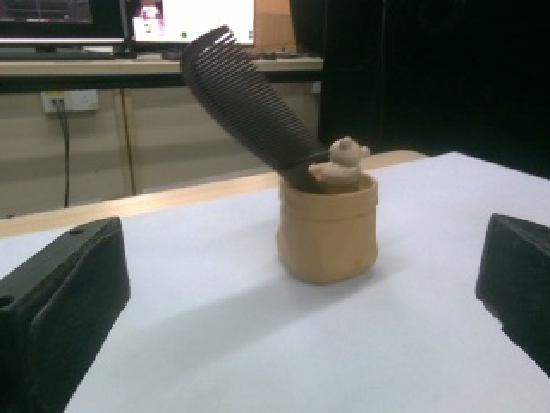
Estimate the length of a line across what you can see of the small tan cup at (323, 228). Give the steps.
Actual size ≈ 7.5 cm
Endpoints: (279, 228), (375, 228)
Size in pixels = 375 - 279 = 96 px
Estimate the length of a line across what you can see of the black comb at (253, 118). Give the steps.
Actual size ≈ 3.7 cm
Endpoints: (233, 135), (279, 97)
Size in pixels = √((279 - 233)² + (135 - 97)²) = 60 px
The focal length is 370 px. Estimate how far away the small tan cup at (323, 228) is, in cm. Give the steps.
Depth = focal length · actual size / size in pixels = 370 · 7.5 / 96 = 28.9 cm
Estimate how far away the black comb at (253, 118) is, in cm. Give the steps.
Depth = focal length · actual size / size in pixels = 370 · 3.7 / 60 = 22.8 cm
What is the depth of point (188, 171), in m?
1.61
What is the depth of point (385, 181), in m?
0.51
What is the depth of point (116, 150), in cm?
139.5
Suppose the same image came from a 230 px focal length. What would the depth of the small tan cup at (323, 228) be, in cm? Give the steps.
Depth = focal length · actual size / size in pixels = 230 · 7.5 / 96 = 18.0 cm
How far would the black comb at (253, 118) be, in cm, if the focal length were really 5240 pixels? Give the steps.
Depth = focal length · actual size / size in pixels = 5240 · 3.7 / 60 = 323.1 cm
